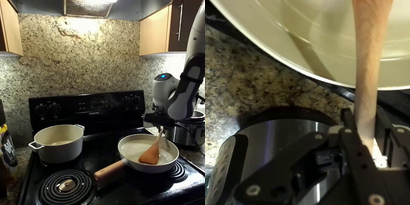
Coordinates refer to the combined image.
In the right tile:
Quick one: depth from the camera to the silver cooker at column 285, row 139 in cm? Maybe 30.9 cm.
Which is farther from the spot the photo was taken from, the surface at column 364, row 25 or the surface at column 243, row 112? The surface at column 243, row 112, it's more distant.
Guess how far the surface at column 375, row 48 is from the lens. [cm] It's roughly 14.0 cm from the lens.
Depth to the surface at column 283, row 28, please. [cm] 16.7 cm from the camera.
